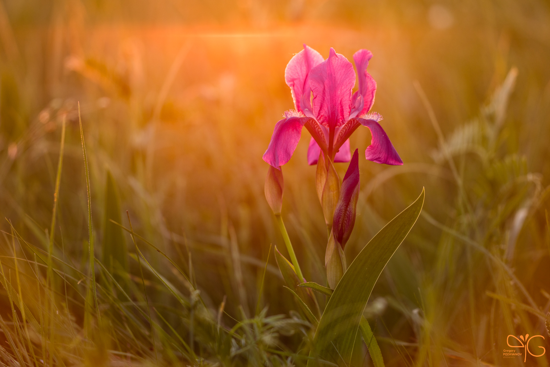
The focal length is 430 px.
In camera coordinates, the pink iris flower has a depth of 0.199 meters.
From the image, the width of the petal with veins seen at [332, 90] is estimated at 0.018 meters.
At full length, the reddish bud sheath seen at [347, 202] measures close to 0.043 meters.
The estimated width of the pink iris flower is 0.051 meters.
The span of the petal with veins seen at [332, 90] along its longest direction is 0.036 meters.
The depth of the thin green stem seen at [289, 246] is 0.197 meters.
